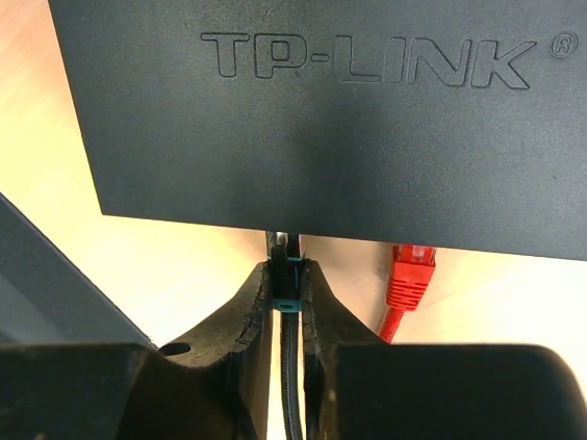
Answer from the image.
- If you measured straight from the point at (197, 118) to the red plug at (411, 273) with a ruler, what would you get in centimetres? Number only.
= 8.7
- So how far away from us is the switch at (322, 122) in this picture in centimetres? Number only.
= 10.5
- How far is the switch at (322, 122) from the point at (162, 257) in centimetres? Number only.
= 10.0
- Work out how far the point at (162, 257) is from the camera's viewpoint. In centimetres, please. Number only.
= 17.3
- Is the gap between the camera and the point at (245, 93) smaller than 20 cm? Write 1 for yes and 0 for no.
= 1
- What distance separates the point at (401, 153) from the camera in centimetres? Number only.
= 10.4
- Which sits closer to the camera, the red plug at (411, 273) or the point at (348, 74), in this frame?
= point at (348, 74)
